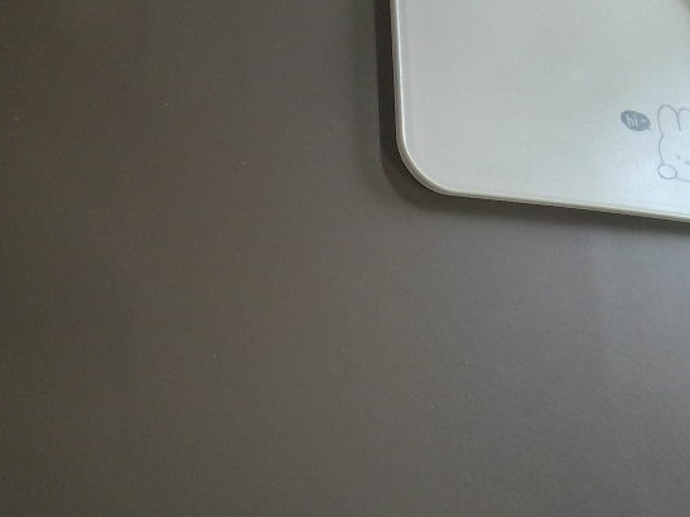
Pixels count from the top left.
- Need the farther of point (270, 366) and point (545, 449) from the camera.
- Point (545, 449)
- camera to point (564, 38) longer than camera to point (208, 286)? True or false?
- True
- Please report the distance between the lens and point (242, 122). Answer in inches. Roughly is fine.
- 13 inches
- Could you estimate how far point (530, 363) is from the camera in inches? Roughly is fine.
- 14 inches
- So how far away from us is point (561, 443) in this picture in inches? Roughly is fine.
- 14 inches
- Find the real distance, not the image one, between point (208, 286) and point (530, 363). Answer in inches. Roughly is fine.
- 8 inches
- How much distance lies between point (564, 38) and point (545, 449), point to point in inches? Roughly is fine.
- 11 inches
